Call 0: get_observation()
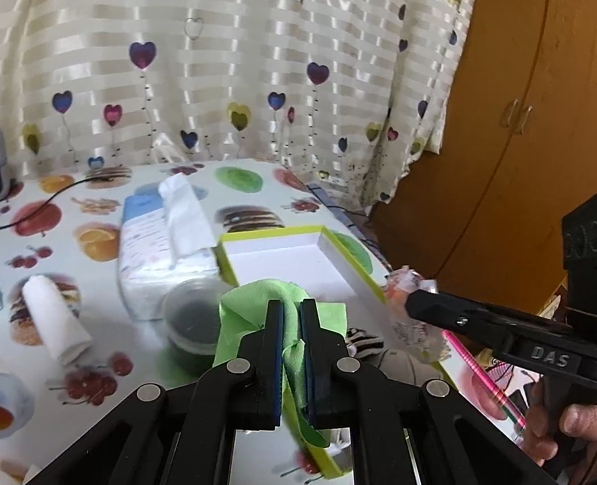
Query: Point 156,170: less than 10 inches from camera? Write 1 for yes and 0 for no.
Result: 0
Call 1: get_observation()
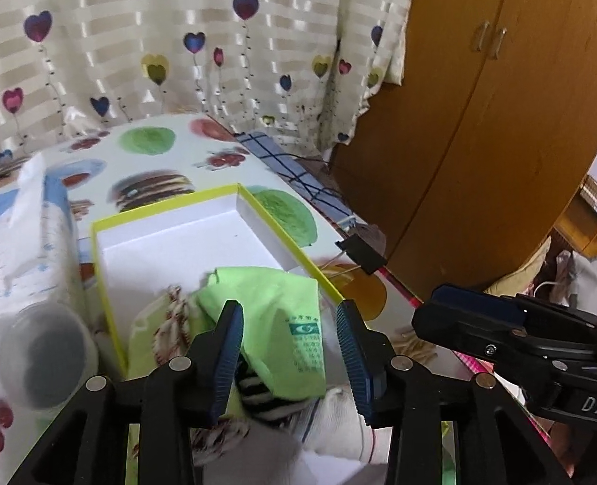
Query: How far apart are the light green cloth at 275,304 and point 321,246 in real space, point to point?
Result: 4.9 inches.
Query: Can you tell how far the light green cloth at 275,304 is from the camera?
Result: 6.9 inches.
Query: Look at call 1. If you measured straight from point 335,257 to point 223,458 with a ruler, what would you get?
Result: 8.3 inches.
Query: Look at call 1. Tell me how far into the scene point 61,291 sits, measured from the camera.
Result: 5.1 inches.
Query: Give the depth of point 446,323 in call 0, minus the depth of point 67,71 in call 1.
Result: -7.7 inches.
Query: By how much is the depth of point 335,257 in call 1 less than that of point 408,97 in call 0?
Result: 20.5 inches.
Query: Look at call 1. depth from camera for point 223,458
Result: 4.1 inches.
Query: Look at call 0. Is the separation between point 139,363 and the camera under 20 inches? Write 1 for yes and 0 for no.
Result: 1
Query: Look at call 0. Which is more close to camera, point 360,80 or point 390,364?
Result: Point 390,364.
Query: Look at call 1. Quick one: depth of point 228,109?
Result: 26.0 inches.
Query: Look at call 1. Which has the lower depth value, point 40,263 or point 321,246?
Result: Point 40,263.
